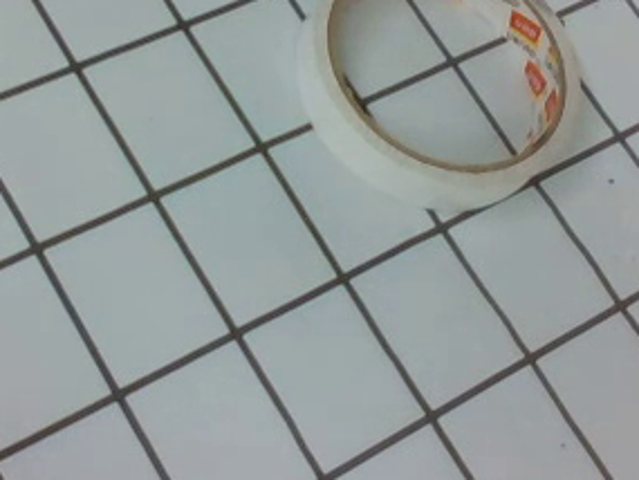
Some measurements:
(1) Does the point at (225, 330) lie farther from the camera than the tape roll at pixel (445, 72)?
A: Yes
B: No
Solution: B: No
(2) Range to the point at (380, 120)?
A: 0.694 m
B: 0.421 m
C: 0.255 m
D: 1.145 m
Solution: B: 0.421 m
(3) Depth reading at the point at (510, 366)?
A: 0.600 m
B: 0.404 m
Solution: B: 0.404 m
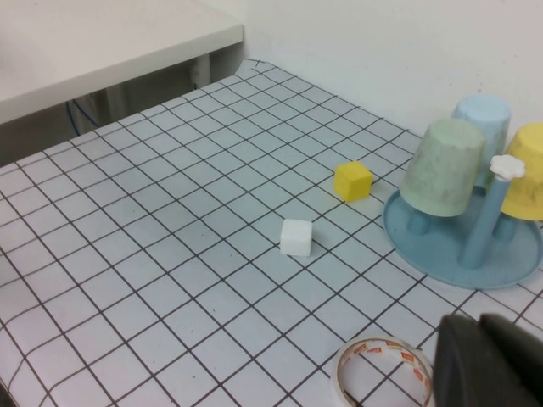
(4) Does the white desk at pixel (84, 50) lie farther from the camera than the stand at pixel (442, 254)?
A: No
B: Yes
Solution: B: Yes
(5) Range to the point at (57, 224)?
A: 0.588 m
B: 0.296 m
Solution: A: 0.588 m
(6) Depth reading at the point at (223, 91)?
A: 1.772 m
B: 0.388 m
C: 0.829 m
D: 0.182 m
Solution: C: 0.829 m
